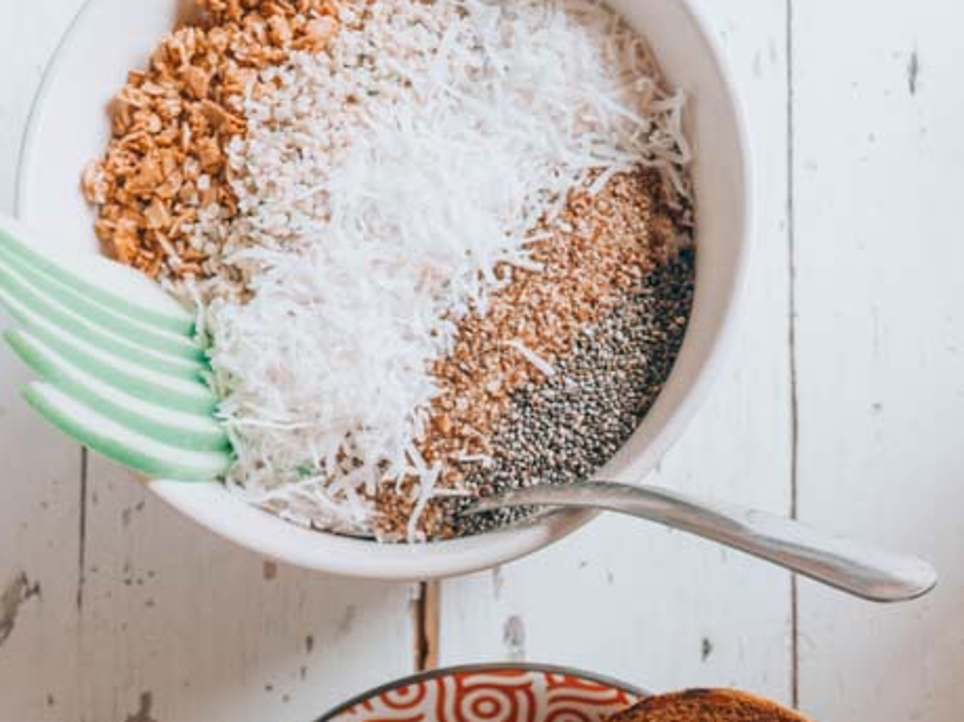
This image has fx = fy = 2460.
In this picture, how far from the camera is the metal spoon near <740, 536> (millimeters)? Approx. 583 mm
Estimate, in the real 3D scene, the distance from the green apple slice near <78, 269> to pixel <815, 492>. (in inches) Approx. 8.6 in
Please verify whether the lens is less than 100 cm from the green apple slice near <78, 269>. Yes
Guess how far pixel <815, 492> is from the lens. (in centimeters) Approx. 69.6 cm
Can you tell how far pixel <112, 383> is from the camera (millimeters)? Approx. 603 mm
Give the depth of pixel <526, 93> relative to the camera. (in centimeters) Approx. 61.7 cm
